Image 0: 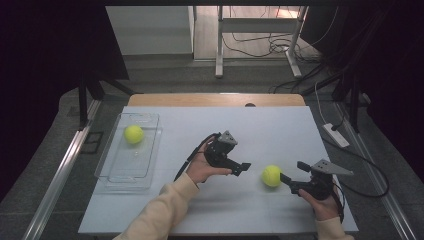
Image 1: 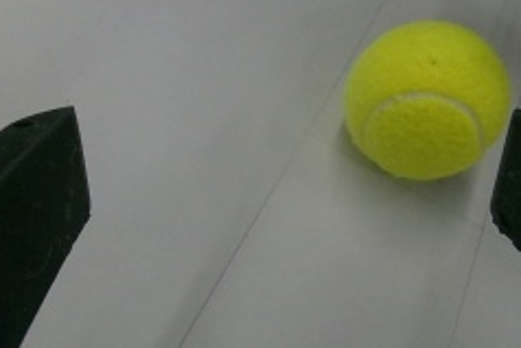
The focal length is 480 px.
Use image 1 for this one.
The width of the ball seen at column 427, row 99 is 64 millimeters.
